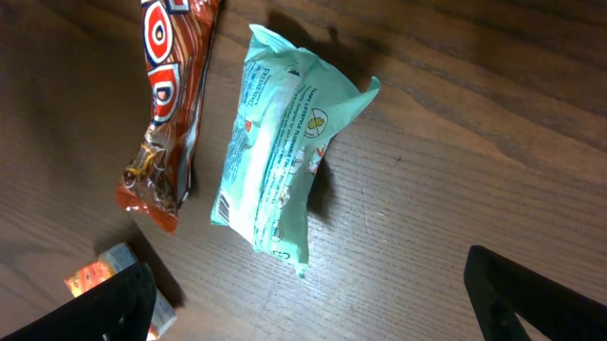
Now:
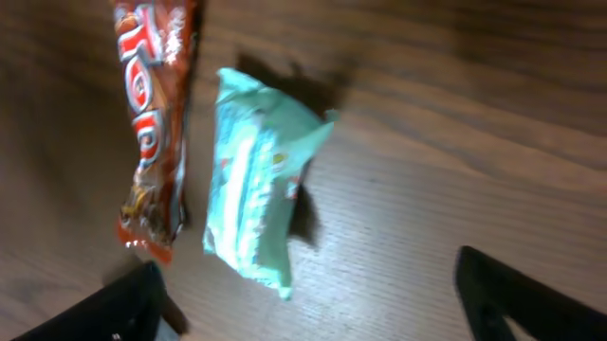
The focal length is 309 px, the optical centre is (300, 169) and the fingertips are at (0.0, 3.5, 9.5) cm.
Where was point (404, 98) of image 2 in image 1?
[443, 73]
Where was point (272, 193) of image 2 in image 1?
[301, 161]
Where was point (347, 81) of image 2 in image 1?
[385, 50]
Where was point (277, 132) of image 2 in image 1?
[315, 94]
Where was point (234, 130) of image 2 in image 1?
[264, 91]
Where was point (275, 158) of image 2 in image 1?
[311, 123]
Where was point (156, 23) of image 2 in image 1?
out of view
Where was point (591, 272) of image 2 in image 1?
out of view
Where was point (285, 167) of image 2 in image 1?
[321, 133]
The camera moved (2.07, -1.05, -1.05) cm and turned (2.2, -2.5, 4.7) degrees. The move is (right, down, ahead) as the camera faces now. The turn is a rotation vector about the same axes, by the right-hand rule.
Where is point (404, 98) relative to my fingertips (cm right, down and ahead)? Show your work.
Same point in image 1: (443, 73)
Lens distortion: small
With the camera's turn undone = (443, 73) rotated by (-2.2, 2.5, -4.7) degrees = (450, 72)
Disparity in x = 450 - 404 = 46 px
Pixels from centre = 450 - 300 = 150 px
Depth = (focal length × move right - pixels from centre × move ahead) / disparity = (309 × 2.07 - 150 × (-1.05)) / 46 = (639.63 - (-157.5)) / 46 = 797.13 / 46 = 17.3 cm
Right of the camera = (x - centre x) × depth / focal length = (404 - 300) × 17.3 / 309 = 5.8 cm
Down from the camera = (y - centre y) × depth / focal length = (98 - 169) × 17.3 / 309 = -4.0 cm
From the fingertips = (right, down, depth) - fingertips = (5.8, -4.0, 17.3) - (0.0, 3.5, 9.5) = (5.8, -7.5, 7.8) cm
Between the fingers? no
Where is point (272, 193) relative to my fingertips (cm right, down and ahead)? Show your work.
Same point in image 1: (301, 161)
Lens distortion: small
With the camera's turn undone = (301, 161) rotated by (-2.2, 2.5, -4.7) degrees = (314, 172)
Disparity in x = 314 - 272 = 42 px
Pixels from centre = 314 - 300 = 14 px
Depth = (focal length × move right - pixels from centre × move ahead) / disparity = (309 × 2.07 - 14 × (-1.05)) / 42 = (639.63 - (-14.7)) / 42 = 654.33 / 42 = 15.6 cm
Right of the camera = (x - centre x) × depth / focal length = (272 - 300) × 15.6 / 309 = -1.4 cm
Down from the camera = (y - centre y) × depth / focal length = (193 - 169) × 15.6 / 309 = 1.2 cm
From the fingertips = (right, down, depth) - fingertips = (-1.4, 1.2, 15.6) - (0.0, 3.5, 9.5) = (-1.4, -2.3, 6.1) cm
Between the fingers? no
